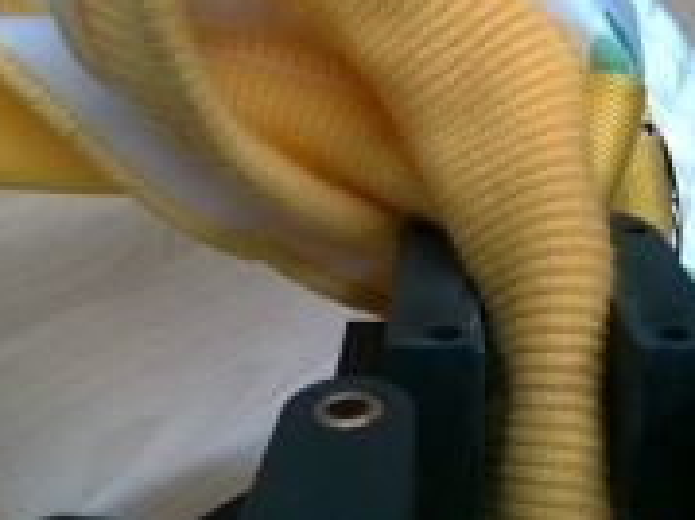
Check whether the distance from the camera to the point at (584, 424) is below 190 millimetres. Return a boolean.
True
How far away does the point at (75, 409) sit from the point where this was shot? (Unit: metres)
0.267 metres
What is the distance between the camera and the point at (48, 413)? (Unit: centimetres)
26.5 centimetres
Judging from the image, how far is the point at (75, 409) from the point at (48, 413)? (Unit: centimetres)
0.8 centimetres
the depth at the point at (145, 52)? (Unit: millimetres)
90 millimetres
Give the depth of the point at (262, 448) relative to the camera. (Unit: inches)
10.4 inches
